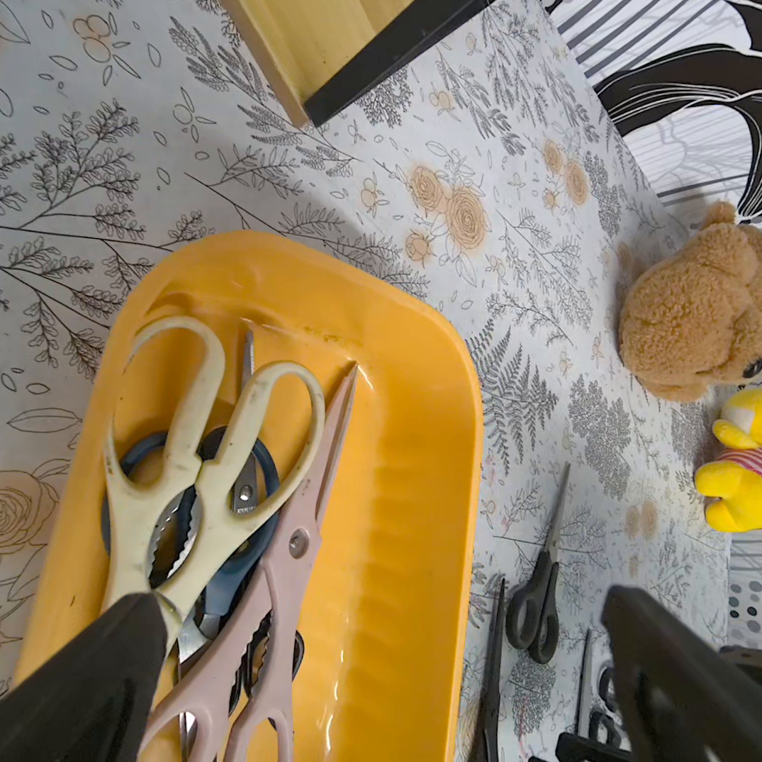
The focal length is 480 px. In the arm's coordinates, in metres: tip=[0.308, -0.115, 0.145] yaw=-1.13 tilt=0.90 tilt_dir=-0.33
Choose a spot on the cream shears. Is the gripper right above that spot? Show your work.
Cream shears: at (222, 502)
Going straight down, the gripper lands at: (176, 514)
Offset right in the picture: about 0.014 m
Offset up in the picture: about 0.004 m
Picture right, in the arm's axes = (cos(yaw), sin(yaw)) = (cos(-1.13), sin(-1.13)) = (0.427, -0.904)
Picture up, in the arm's axes = (-sin(yaw), cos(yaw)) = (0.904, 0.427)
Move = offset right * picture right + offset up * picture up = 0.014 * (0.427, -0.904) + 0.004 * (0.904, 0.427) = (0.010, -0.011) m
Target = tip + move = (0.308, -0.115) + (0.010, -0.011) = (0.318, -0.126) m
Length of the move = sqrt(0.010^2 + (-0.011)^2) = 0.015 m
Lined up (within 0.02 m)? 0.015 < 0.02, so yes
